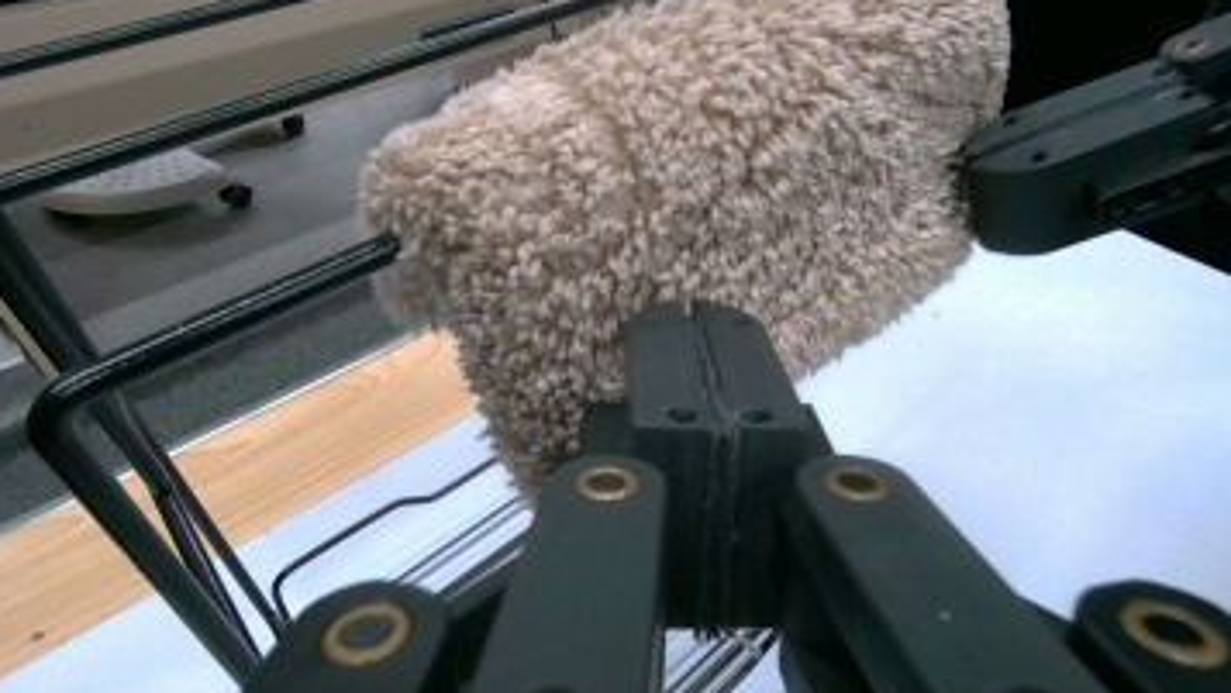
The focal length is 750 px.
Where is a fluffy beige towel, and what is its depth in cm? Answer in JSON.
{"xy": [705, 156], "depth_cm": 11.6}
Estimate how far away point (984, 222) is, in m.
0.152
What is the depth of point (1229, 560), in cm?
35.7
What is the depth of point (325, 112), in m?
2.006
